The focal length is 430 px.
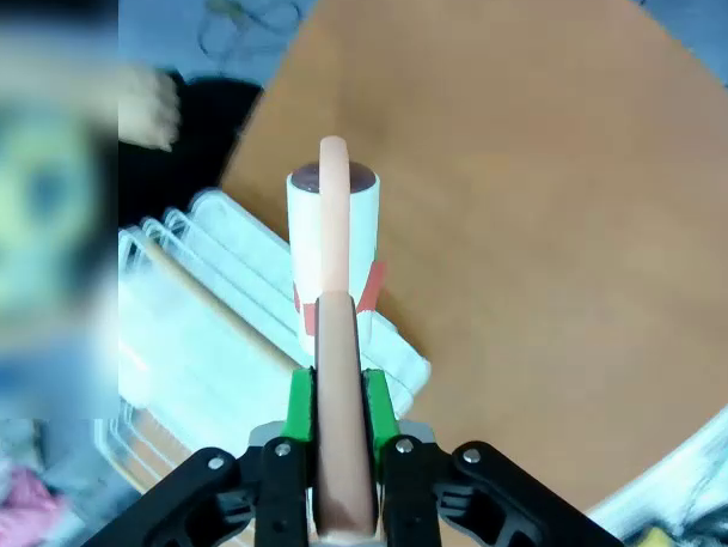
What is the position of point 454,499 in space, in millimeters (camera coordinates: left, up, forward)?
(-24, -58, 100)

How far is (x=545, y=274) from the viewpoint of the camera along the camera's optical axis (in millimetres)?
374

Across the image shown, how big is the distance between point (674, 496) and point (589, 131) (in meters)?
0.529

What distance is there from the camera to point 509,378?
426 mm

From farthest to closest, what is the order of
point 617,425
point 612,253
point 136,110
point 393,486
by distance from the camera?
point 136,110 > point 617,425 > point 612,253 > point 393,486

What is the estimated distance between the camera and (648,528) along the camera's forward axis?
0.488 metres

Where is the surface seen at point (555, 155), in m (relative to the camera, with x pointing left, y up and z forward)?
(-0.162, 0.100, 0.334)

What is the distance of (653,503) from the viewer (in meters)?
0.472

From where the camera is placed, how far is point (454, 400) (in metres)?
0.461

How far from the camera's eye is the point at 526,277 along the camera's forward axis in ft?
1.252

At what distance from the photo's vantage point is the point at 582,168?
0.328m

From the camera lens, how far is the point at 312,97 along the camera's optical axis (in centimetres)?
39.7

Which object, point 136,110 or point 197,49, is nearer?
point 136,110

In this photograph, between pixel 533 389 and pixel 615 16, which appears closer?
pixel 615 16

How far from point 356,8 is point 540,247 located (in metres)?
0.274

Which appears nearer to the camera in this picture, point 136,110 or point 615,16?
point 615,16

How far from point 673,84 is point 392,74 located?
249 millimetres

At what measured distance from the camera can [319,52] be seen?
1.233 feet

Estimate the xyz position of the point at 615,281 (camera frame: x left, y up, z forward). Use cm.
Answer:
(-22.7, -0.7, 34.8)

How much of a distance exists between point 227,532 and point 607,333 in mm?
380

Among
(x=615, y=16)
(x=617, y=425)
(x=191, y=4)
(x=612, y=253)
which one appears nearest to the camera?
(x=615, y=16)

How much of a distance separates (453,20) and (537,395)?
371 millimetres

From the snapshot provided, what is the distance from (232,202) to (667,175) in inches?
17.05
